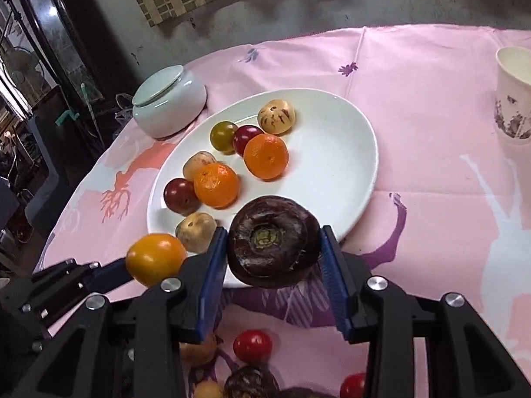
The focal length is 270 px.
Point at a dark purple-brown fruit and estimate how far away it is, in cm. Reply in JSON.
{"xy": [272, 236], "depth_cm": 11.0}
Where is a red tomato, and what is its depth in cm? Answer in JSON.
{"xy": [253, 346], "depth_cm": 15.6}
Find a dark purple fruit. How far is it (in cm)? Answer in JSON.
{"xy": [250, 389], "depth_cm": 13.6}
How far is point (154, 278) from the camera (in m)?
0.140
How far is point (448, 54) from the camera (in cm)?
31.2
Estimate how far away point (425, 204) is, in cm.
20.6
